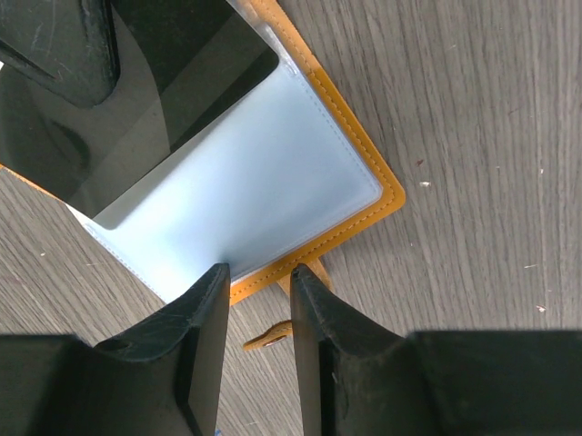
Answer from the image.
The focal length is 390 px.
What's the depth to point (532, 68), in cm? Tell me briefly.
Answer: Seen from the camera, point (532, 68) lies at a depth of 13.0 cm.
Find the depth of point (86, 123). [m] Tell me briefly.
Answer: Looking through the camera, point (86, 123) is about 0.115 m away.
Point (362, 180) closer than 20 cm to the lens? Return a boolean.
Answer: true
